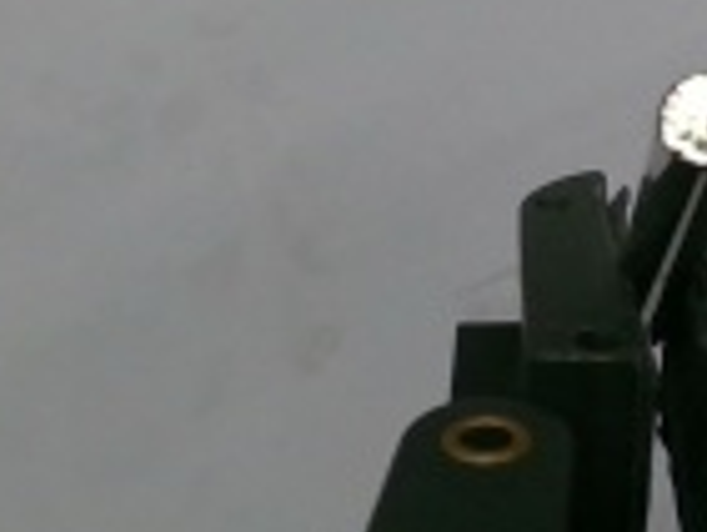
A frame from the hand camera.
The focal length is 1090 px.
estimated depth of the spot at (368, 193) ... 245 mm
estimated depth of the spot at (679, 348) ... 94 mm
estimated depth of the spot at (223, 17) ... 276 mm
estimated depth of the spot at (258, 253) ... 246 mm
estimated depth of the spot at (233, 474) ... 226 mm
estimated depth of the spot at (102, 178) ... 264 mm
